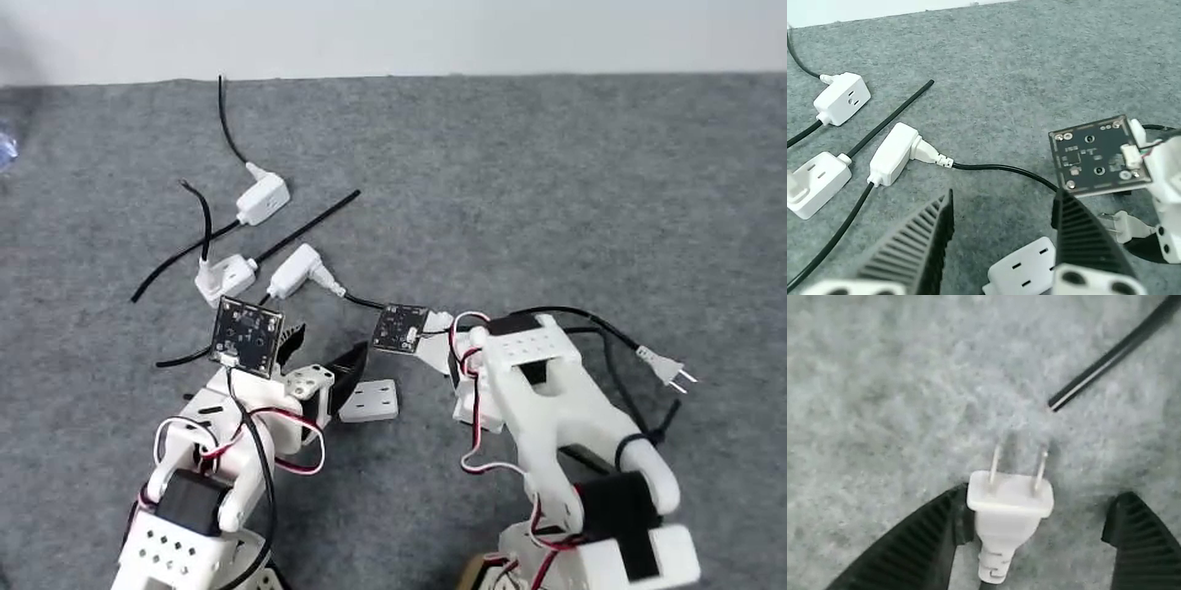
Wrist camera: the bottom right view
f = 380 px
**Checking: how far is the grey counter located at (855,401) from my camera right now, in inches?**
4.1 in

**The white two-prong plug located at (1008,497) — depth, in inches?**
4.3 in

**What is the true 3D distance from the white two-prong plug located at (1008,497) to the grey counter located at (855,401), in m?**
0.050 m

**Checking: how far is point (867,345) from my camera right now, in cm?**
9.8 cm

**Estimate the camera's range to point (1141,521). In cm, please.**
10.3 cm

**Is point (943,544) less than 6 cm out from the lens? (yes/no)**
No

